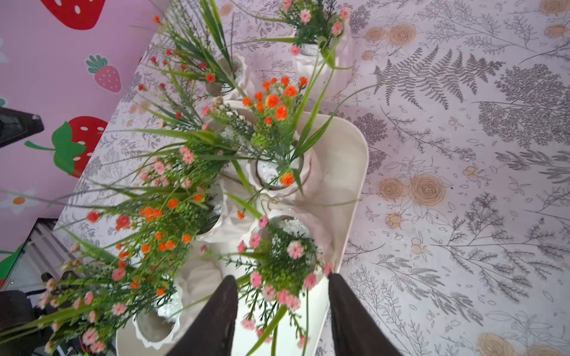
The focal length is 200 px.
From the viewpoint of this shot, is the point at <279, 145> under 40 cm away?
yep

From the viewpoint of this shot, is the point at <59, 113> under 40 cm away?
nope

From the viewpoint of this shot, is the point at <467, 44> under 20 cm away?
nope

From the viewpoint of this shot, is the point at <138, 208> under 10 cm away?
nope

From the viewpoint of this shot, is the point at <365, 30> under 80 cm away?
yep

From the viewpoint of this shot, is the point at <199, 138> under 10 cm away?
nope

